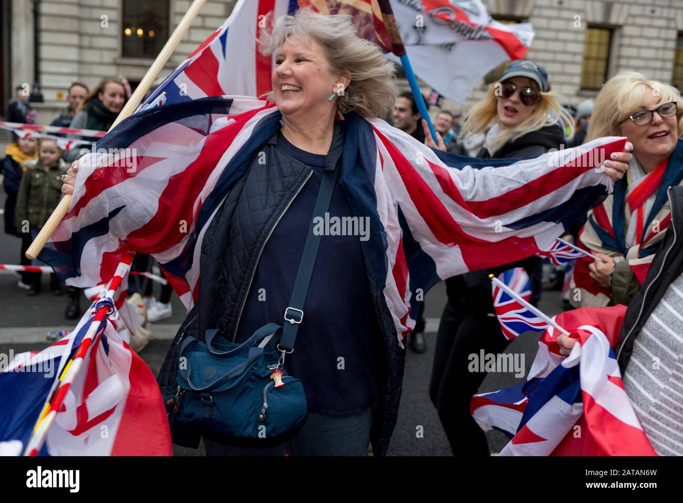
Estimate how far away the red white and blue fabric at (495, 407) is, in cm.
253.7
